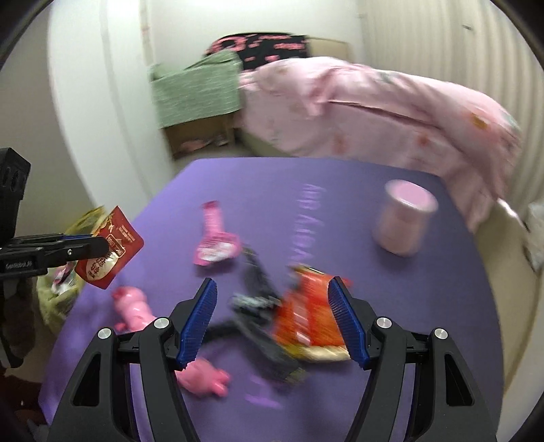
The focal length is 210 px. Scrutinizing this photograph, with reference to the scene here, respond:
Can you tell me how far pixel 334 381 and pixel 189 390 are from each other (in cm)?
11.2

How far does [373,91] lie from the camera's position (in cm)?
41.4

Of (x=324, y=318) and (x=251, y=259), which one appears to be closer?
(x=324, y=318)

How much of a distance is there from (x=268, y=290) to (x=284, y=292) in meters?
0.023

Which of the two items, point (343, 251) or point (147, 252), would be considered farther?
point (147, 252)

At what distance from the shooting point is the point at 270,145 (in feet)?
3.918

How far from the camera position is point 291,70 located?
22.57 inches

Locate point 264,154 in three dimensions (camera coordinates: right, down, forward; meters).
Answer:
(-0.056, -0.500, 1.356)

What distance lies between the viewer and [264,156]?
136.6 cm

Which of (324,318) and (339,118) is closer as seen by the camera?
(324,318)

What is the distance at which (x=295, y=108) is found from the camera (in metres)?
0.774

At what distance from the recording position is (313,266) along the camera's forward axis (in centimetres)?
21.1

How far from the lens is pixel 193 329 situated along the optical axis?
7.7cm

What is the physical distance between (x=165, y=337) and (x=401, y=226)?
21.2cm

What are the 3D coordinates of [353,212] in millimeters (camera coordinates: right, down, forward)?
(107, -22, 264)

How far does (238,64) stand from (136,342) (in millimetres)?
1866

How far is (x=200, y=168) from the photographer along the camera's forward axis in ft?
1.348

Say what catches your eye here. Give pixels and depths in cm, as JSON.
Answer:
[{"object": "pink cup", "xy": [405, 218], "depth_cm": 17.6}, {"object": "pink wrapper", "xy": [216, 238], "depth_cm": 22.1}, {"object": "orange wrapper", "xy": [306, 316], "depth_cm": 14.5}, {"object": "black wrapper", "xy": [258, 299], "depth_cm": 16.7}, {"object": "pink toy", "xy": [136, 306], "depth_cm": 16.3}]
